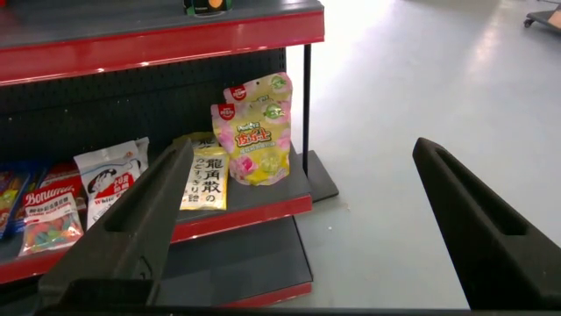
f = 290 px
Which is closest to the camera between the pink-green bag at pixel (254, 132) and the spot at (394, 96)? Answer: pink-green bag at pixel (254, 132)
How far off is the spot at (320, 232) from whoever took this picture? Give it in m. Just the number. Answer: 1.16
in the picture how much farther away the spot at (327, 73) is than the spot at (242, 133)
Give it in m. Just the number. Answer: 1.30
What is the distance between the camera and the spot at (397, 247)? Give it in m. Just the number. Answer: 1.13
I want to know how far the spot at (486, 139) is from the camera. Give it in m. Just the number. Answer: 1.57
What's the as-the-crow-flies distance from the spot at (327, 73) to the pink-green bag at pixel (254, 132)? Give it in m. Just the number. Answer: 1.45
